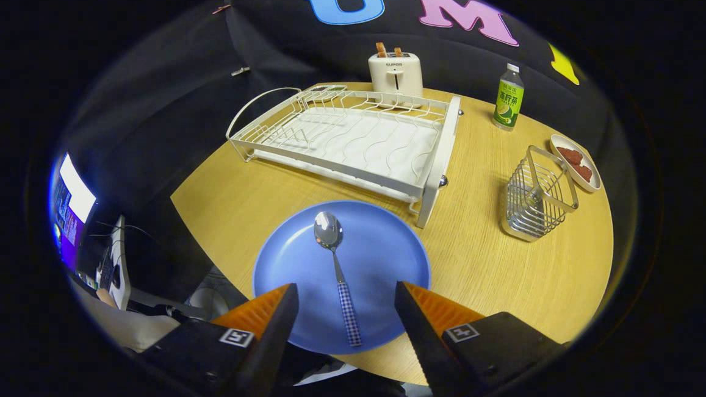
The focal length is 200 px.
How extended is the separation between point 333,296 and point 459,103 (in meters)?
0.31

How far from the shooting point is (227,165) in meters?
0.43

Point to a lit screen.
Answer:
[73,214]

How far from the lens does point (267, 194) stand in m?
0.33

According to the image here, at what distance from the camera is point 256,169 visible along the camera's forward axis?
15.07 inches

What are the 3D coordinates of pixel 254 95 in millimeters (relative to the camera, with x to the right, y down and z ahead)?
(-470, -584, 760)

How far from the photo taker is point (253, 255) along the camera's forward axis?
0.24 metres

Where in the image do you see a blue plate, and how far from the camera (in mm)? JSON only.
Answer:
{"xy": [378, 256], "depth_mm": 218}

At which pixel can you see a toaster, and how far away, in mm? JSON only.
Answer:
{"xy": [395, 72], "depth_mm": 343}

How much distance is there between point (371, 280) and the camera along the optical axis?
0.20 meters

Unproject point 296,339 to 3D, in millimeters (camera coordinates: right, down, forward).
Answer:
(-55, 160, 145)

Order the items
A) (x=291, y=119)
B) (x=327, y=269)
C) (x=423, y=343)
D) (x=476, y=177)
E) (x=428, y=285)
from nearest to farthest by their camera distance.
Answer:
(x=423, y=343) < (x=428, y=285) < (x=327, y=269) < (x=476, y=177) < (x=291, y=119)

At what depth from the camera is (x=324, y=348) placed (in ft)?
0.45

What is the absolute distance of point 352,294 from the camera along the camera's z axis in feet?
0.63

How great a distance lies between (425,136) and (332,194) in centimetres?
21.7

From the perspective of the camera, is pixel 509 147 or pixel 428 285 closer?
pixel 428 285

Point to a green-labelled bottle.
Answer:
(509, 97)

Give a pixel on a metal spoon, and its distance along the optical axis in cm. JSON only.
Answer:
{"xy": [335, 268], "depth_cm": 21.3}

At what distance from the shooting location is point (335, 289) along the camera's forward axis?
0.20 meters

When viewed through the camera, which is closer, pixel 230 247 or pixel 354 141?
pixel 230 247

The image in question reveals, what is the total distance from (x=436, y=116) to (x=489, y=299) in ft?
1.41

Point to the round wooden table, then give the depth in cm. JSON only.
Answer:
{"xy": [500, 286], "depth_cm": 15.9}

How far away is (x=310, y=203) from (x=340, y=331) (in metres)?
0.20
